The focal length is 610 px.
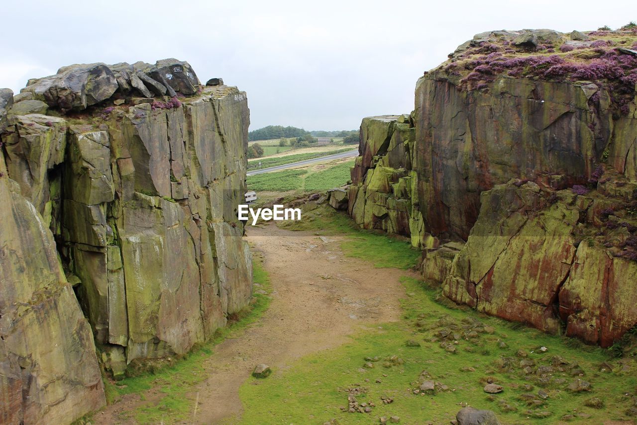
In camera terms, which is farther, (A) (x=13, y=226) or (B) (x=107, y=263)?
(B) (x=107, y=263)

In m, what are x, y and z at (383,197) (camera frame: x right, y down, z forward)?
(5.58, -1.28, 52.53)

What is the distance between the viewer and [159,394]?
25.6m

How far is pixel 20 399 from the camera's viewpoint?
20469 millimetres

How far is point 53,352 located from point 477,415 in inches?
621

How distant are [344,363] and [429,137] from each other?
18.0 meters

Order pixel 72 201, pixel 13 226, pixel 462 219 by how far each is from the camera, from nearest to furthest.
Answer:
pixel 13 226, pixel 72 201, pixel 462 219

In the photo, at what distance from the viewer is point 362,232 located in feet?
176

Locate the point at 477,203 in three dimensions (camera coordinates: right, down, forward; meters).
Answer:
(9.75, -0.55, 37.59)

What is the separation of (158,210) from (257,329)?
9.54m

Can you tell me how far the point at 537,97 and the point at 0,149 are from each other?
26.9m

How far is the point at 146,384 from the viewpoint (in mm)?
26109

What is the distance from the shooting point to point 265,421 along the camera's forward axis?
957 inches

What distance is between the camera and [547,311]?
104 feet

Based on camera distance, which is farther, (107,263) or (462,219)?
(462,219)

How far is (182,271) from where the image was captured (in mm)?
29375

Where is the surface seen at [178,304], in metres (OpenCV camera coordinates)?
(-6.63, 4.36, 28.92)

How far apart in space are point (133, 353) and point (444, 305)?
60.7 feet

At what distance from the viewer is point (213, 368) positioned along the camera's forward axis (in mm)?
28688

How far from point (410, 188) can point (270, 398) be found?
26.9 meters

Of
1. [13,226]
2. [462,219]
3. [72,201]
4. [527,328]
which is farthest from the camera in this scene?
[462,219]

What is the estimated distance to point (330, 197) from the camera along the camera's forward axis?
60.8 m

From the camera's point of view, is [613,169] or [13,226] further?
[613,169]
